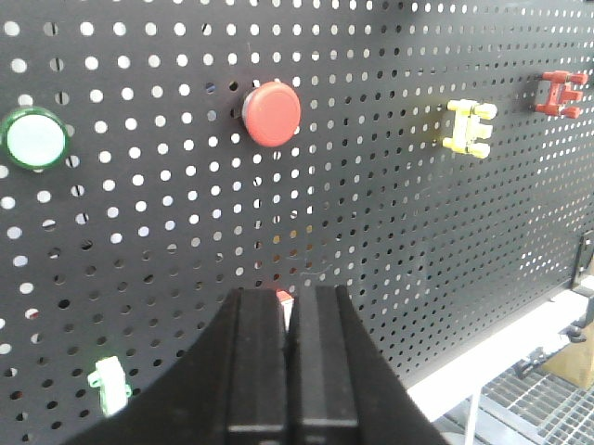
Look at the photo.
> How far from the spot at pixel x=189, y=288 is the spot at pixel x=432, y=222 (inches)?
about 9.8 inches
> Does the camera see the spot at pixel x=432, y=222 from a shorter distance than the spot at pixel x=189, y=288? Return a boolean.
false
> Could you check if the spot at pixel x=489, y=91 is closer to the camera than 30 inches? Return a boolean.
true
> is the spot at pixel x=114, y=209 nearer to camera compared to the spot at pixel x=347, y=260
Return a boolean.
true
> How far off is the spot at pixel x=203, y=64 from whoever took this picture (inches)?
about 10.4 inches
> I'm wondering how far the spot at pixel x=489, y=91 is from the spot at pixel x=114, y=209. Report lengths in inches.
about 14.1 inches
> Q: distance between the spot at pixel x=203, y=64 and the spot at pixel x=52, y=203 (inches)?
about 4.4 inches
